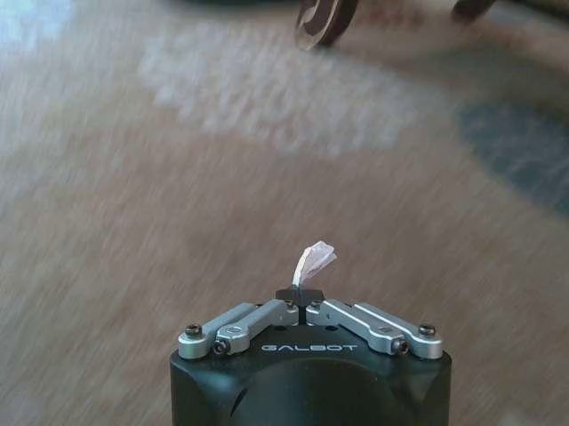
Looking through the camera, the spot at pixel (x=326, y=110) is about 51.6 cm away.
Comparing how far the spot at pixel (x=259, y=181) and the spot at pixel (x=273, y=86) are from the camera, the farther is the spot at pixel (x=273, y=86).
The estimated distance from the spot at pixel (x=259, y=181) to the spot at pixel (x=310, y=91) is 24.7 cm.
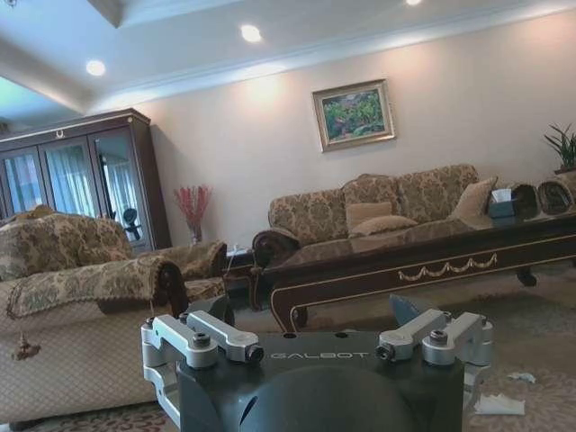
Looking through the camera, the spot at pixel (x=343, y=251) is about 181.3 cm away.
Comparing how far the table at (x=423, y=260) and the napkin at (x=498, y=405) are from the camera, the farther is the table.
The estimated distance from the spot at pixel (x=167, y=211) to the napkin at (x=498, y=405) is 348.1 cm.
